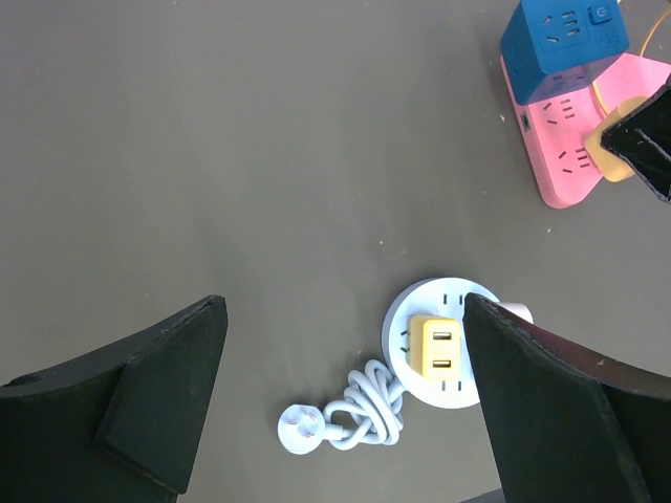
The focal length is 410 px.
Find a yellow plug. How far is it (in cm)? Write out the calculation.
Pixel: (434, 334)
Endpoints: (435, 316), (435, 379)
Size in the image = 379 − 316 = 63 px
True size ≈ 4.1 cm
Distance from the camera = focal length × true size / size in the image = 410 × 4.1 / 63 = 26.7 cm
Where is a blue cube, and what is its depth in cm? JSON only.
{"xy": [558, 42], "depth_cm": 27.4}
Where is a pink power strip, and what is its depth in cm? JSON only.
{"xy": [556, 126], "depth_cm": 32.8}
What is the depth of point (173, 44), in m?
0.35
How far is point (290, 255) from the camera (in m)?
0.34
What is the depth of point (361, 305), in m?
0.34
